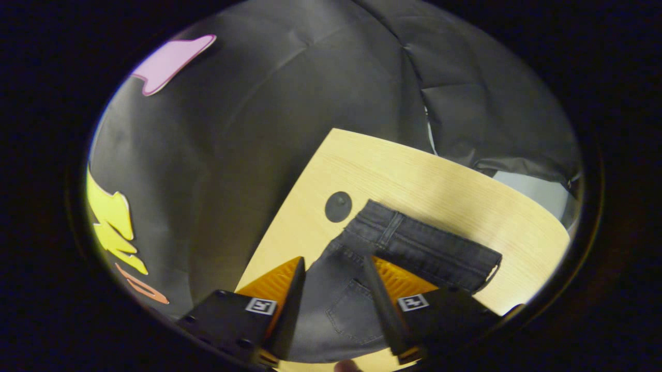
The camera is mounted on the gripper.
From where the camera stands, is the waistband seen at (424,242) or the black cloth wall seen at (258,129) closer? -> The waistband.
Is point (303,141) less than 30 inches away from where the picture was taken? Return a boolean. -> True
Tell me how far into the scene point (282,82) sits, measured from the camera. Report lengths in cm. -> Approx. 23.6 centimetres.
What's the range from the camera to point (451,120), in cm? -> Approx. 49.3 centimetres.
